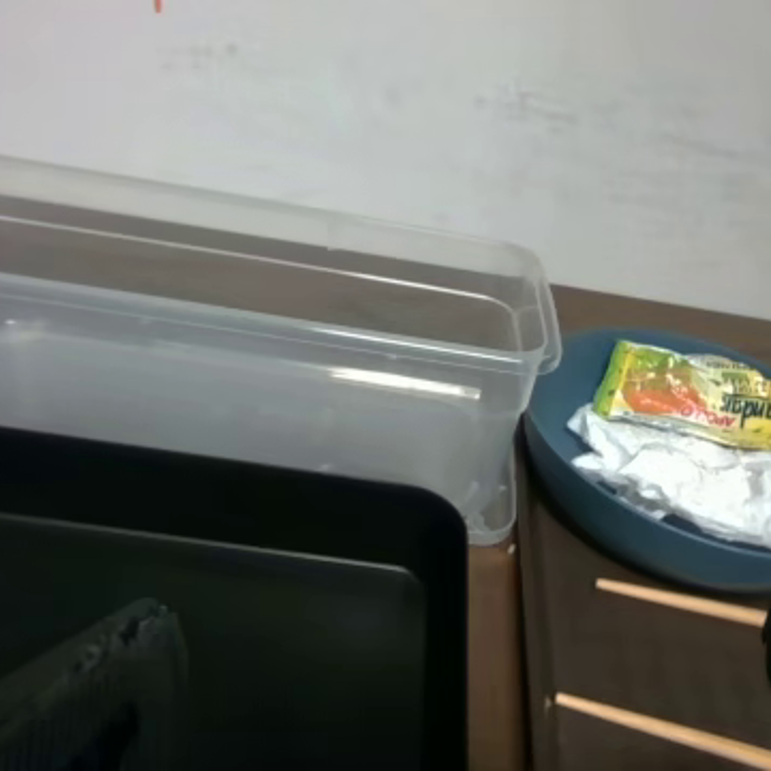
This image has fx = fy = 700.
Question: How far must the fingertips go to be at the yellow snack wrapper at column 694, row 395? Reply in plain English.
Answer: Distance from the fingertips to the yellow snack wrapper at column 694, row 395: 374 mm.

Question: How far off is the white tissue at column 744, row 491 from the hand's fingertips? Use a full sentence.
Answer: Measured at the fingertips, my distance to the white tissue at column 744, row 491 is 314 mm.

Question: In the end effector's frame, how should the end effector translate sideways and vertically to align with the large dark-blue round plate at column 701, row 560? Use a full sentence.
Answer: To center the large dark-blue round plate at column 701, row 560 on the tool axis, the gripper moves 102 mm right and 131 mm down.

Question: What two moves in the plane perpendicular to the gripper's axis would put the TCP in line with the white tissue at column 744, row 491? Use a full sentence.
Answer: To center the white tissue at column 744, row 491 on the tool axis, the gripper moves 147 mm right and 142 mm down.

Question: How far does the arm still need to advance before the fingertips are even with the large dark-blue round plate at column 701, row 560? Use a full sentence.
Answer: The axial distance from the jaws to the large dark-blue round plate at column 701, row 560 is 171 mm.

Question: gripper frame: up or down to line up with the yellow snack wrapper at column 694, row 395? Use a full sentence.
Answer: In gripper coordinates, the vertical direction toward the yellow snack wrapper at column 694, row 395 is down.

